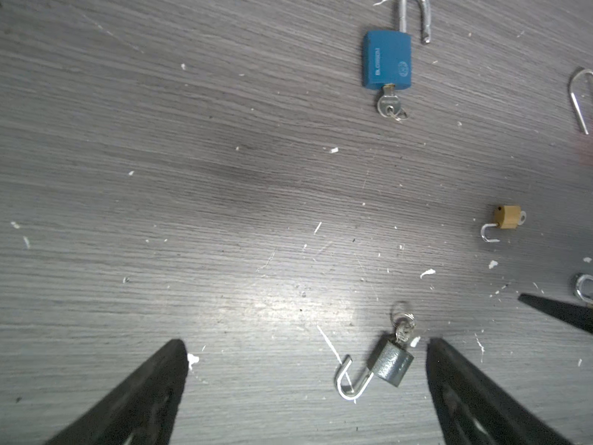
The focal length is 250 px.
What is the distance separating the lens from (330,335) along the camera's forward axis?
210mm

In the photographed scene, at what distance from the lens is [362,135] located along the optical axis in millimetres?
195

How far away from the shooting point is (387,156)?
202 mm

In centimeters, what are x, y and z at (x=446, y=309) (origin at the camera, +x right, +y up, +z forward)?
(14.2, -7.6, 23.4)

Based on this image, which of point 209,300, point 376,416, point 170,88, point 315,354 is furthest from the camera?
point 376,416

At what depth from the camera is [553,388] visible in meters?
0.28

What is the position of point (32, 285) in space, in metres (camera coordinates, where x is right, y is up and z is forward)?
(-0.162, -0.036, 0.159)

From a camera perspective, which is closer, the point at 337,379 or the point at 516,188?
the point at 337,379

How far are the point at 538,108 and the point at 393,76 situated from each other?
17.2cm

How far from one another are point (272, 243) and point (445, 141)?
0.17 meters

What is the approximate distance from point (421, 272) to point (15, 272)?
0.29 m

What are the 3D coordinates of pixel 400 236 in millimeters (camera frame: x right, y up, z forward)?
(90, -11, 214)

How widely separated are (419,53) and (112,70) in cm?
22.4

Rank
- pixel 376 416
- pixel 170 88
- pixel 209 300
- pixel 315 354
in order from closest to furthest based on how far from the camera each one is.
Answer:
pixel 170 88 → pixel 209 300 → pixel 315 354 → pixel 376 416

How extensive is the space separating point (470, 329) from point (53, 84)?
1.221 ft

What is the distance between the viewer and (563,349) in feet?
0.91

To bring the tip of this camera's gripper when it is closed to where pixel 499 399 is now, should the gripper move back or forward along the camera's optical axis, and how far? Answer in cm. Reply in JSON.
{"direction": "back", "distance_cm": 3.1}

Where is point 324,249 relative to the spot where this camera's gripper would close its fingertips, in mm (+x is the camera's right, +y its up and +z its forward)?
(21, 27, 103)

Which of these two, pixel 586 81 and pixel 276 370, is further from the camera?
pixel 586 81

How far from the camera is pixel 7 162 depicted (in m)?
0.15

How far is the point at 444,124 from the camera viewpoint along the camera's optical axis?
0.690 feet

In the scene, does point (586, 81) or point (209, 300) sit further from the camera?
point (586, 81)

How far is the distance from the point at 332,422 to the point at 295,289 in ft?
0.39

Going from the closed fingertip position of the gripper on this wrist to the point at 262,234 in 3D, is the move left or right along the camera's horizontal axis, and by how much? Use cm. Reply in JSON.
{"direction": "left", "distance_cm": 2.7}

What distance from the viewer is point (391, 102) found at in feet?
0.62

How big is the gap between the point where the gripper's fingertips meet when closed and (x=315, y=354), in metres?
0.13

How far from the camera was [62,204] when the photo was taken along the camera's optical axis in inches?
6.19
